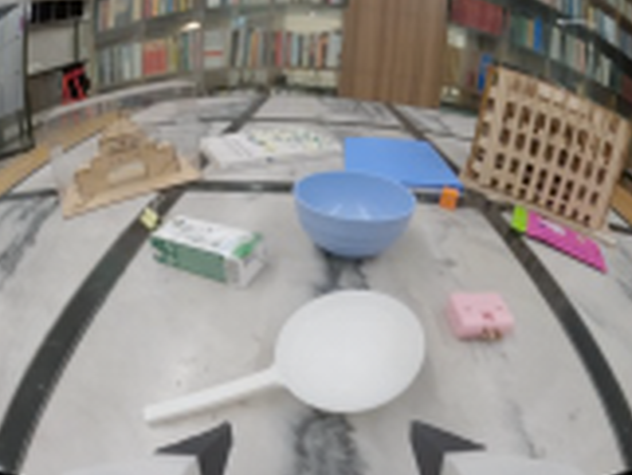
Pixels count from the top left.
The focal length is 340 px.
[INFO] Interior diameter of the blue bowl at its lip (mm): 142
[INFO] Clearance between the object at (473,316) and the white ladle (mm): 65
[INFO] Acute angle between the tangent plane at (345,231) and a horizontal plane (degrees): 73
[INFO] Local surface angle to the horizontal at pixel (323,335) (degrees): 23
